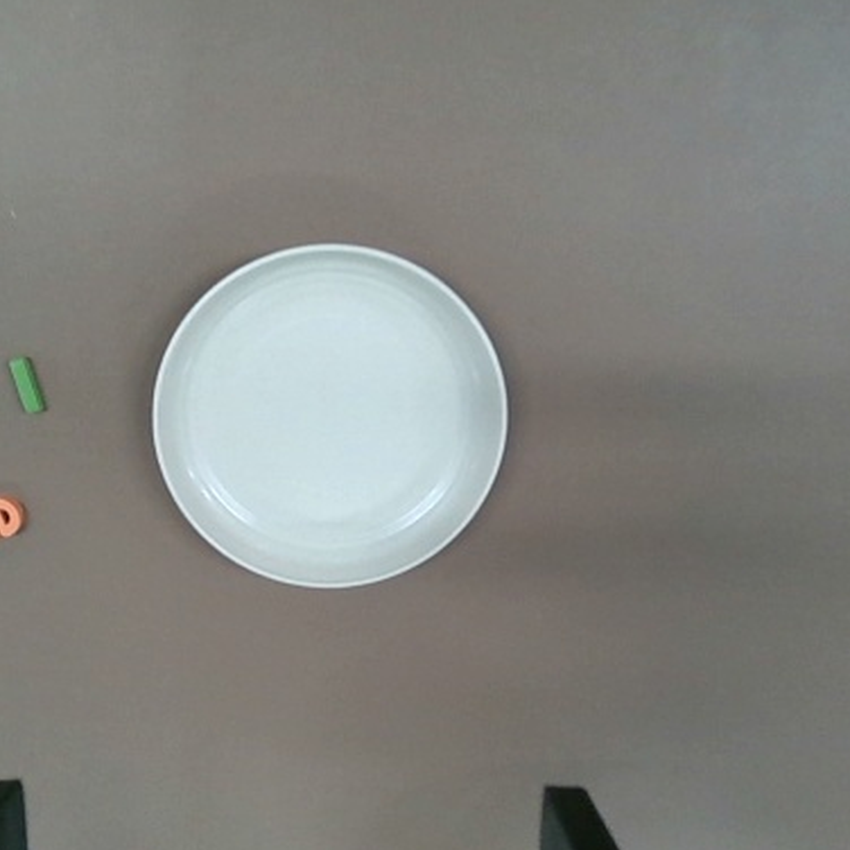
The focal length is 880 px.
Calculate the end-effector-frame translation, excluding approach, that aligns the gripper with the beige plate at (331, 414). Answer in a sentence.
The offset is 4 millimeters to the right and 61 millimeters up.
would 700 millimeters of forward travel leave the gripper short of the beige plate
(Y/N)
N
